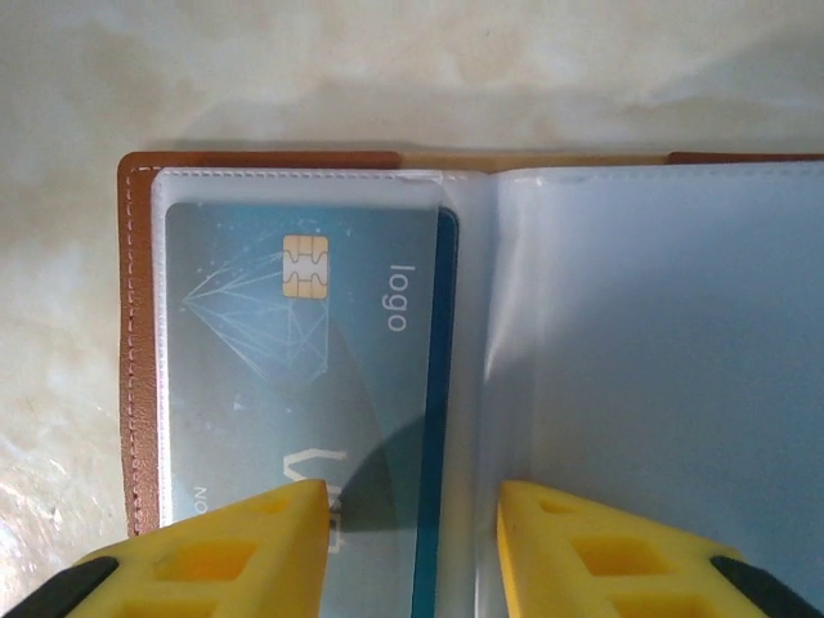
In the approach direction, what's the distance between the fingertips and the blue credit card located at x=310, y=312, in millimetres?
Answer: Approx. 13 millimetres.
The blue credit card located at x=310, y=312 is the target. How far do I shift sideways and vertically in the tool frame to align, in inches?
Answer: Move the gripper 0.7 inches to the left and 1.3 inches up.
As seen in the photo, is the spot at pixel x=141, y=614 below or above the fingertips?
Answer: The spot at pixel x=141, y=614 appears below the fingertips in the photo.
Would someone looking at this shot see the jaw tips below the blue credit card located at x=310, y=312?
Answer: Yes.
